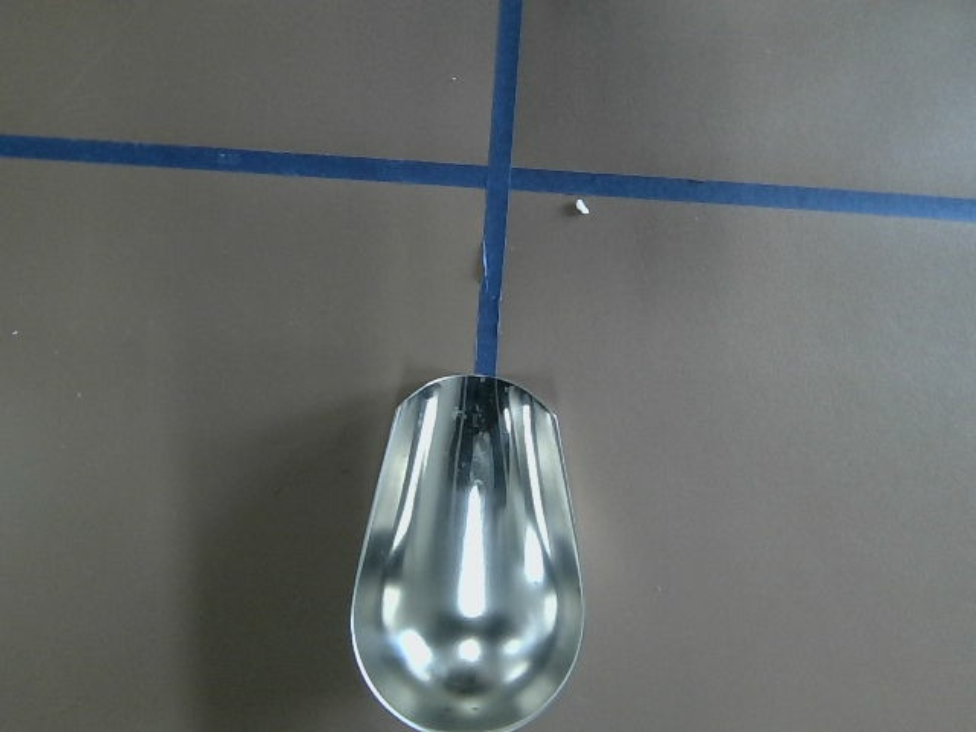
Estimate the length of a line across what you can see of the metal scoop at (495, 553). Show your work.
Real size: about 9.5 cm
Edges: (362, 553), (577, 553)
Size in the image = 577 - 362 = 215 px
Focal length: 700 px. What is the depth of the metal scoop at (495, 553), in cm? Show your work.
Depth = focal length * real size / size in the image = 700 * 9.5 / 215 = 30.9 cm
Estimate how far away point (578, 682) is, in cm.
33.6
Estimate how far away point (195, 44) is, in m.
0.308
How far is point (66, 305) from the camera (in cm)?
31.8
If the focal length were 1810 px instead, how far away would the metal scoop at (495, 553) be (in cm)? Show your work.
Depth = focal length * real size / size in the image = 1810 * 9.5 / 215 = 80.0 cm
